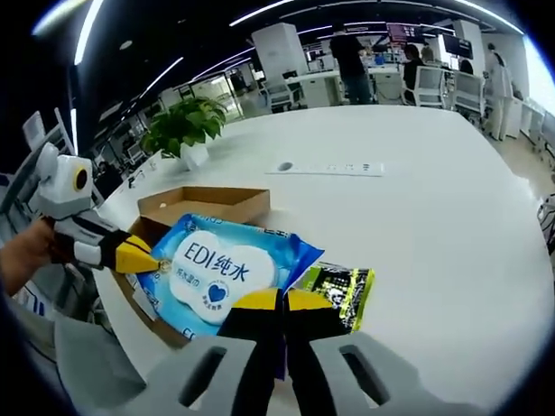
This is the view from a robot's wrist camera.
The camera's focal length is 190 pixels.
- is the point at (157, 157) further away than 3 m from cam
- no
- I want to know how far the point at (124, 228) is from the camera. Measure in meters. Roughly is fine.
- Somewhere near 0.59 m.
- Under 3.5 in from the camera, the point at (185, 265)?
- no
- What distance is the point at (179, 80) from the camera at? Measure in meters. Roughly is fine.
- About 4.82 m from the camera.
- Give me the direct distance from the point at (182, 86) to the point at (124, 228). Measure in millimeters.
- It's about 6694 mm.
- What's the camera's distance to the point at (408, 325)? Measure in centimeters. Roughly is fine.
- Approximately 15 cm.
